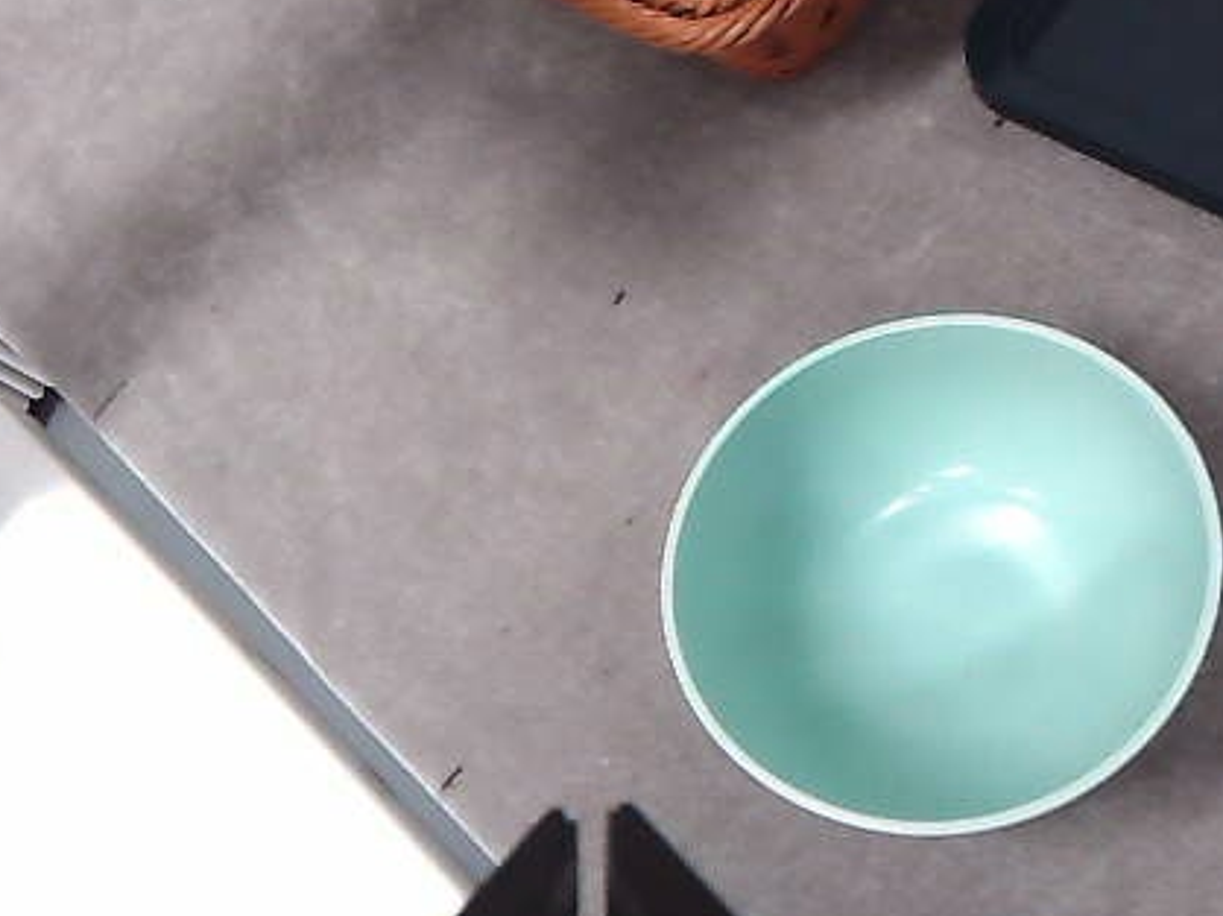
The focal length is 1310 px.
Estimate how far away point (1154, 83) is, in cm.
36.0
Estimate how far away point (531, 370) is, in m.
0.422
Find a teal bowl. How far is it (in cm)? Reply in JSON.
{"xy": [949, 551], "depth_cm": 33.8}
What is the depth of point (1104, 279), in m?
0.351
